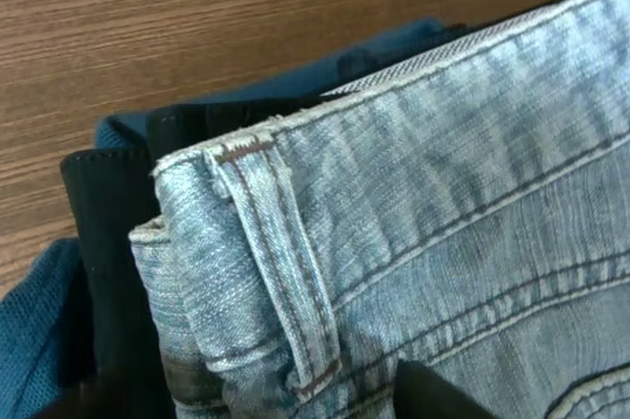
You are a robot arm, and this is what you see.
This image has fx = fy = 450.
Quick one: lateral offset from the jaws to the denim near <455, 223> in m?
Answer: Something like 0.04m to the right.
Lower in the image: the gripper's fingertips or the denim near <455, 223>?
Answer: In the image, the gripper's fingertips appear lower than the denim near <455, 223>.
